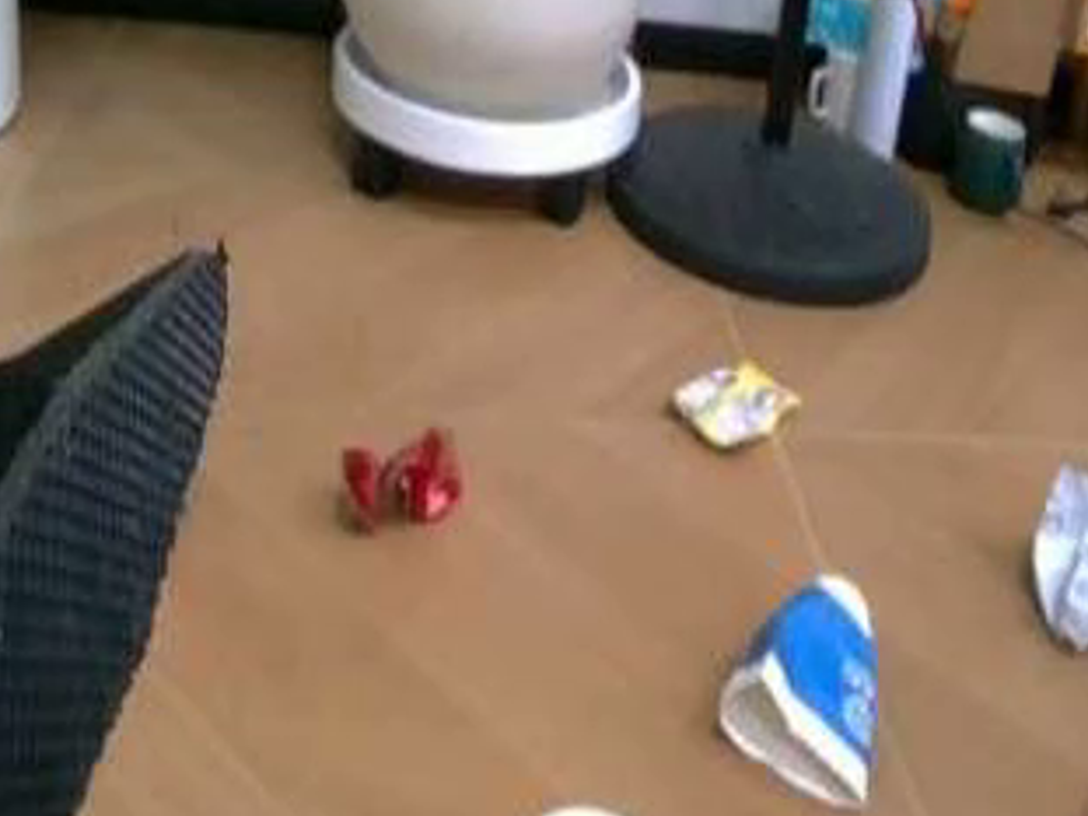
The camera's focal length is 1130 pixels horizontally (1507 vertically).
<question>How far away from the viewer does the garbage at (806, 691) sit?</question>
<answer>30.4in.</answer>
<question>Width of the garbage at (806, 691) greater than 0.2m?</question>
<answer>No.</answer>
